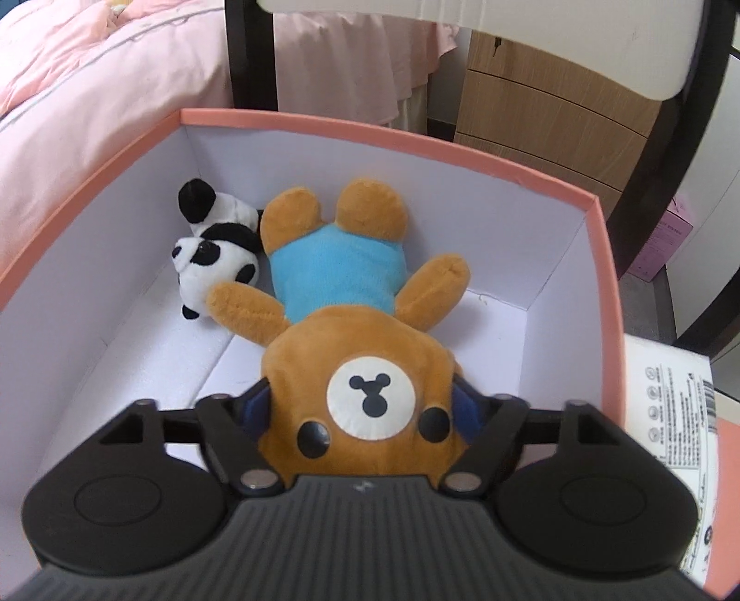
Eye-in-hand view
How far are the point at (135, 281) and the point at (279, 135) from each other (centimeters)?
15.3
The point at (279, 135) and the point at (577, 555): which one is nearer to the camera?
point at (577, 555)
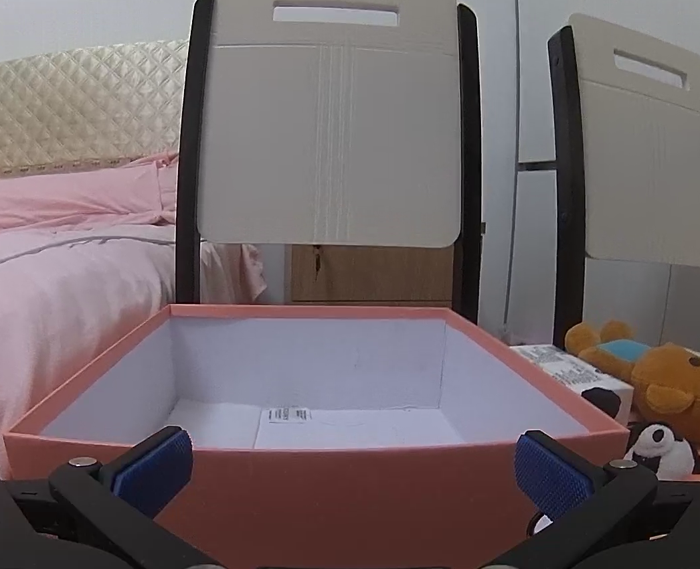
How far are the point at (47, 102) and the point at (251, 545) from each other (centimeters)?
136.4
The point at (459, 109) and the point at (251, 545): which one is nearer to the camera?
point at (251, 545)
